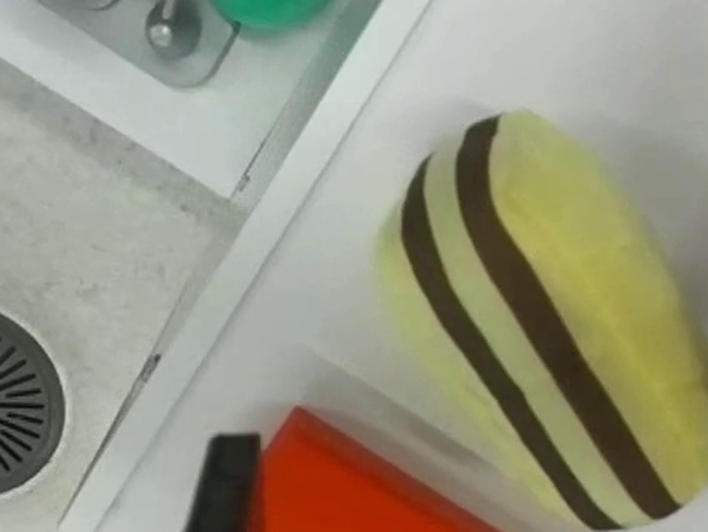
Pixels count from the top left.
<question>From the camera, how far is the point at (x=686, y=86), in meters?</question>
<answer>roughly 0.244 m</answer>
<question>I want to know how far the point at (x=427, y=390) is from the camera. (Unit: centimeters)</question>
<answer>roughly 26.5 cm</answer>
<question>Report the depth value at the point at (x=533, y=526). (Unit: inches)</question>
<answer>roughly 10.8 in</answer>
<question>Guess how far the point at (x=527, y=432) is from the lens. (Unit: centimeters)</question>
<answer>roughly 22.1 cm</answer>
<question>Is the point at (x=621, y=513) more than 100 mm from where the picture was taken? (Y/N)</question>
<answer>Y</answer>
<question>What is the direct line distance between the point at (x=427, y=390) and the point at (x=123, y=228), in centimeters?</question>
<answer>roughly 91.2 cm</answer>
